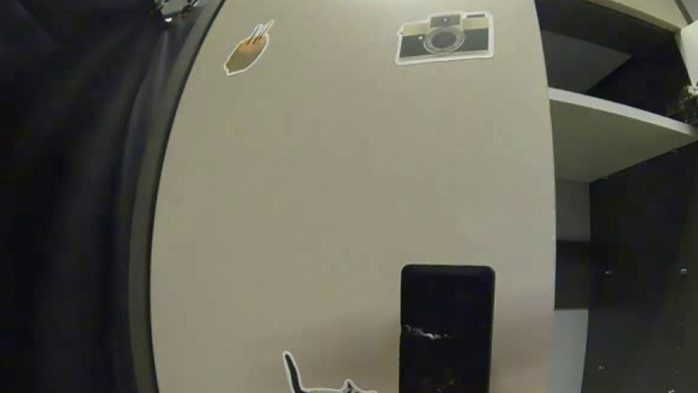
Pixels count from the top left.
The distance between the lens and the spot at pixel [401, 100] is 6.7 inches.
From the spot at pixel [401, 100] to the spot at pixel [200, 77] it is 5.3 inches.
The spot at pixel [286, 291] lies at roughly 6.5 inches from the camera.
From the viewpoint of this photo, the spot at pixel [200, 77] is 8.7 inches away.
